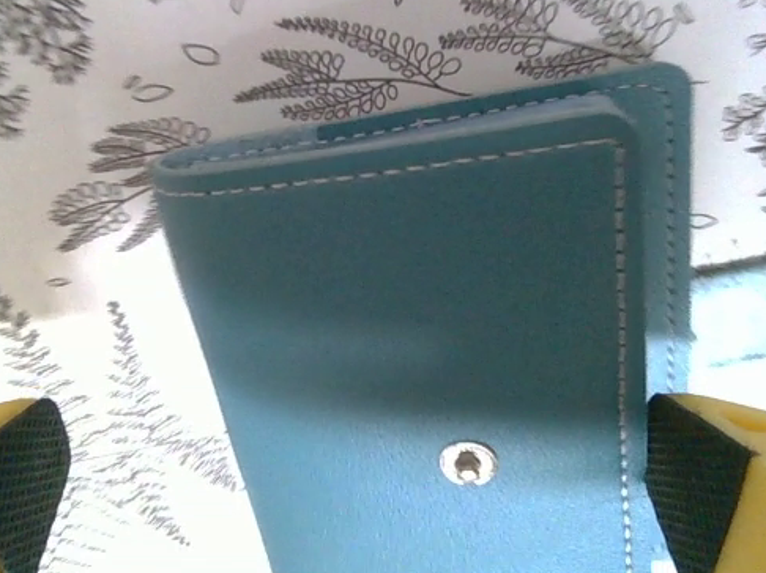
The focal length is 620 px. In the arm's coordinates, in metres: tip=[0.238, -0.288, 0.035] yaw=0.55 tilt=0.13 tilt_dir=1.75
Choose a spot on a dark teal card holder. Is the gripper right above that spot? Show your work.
Dark teal card holder: at (427, 326)
Going straight down, the gripper lands at: (349, 422)
Offset right in the image ≈ 0.011 m
Offset up in the image ≈ 0.018 m
Image right, in the arm's axes = (cos(yaw), sin(yaw)) = (cos(0.55), sin(0.55)) = (0.853, 0.523)
Image up, in the arm's axes = (-sin(yaw), cos(yaw)) = (-0.523, 0.853)
Move = offset right · image right + offset up · image up = 0.011 · (0.853, 0.523) + 0.018 · (-0.523, 0.853) = (0.000, 0.021) m
Goal = tip + move = (0.238, -0.288) + (0.000, 0.021) = (0.238, -0.267) m
Distance to move = √(0.000² + 0.021²) = 0.021 m
Lined up (within 0.02 m)? 0.021 ≥ 0.02, so no
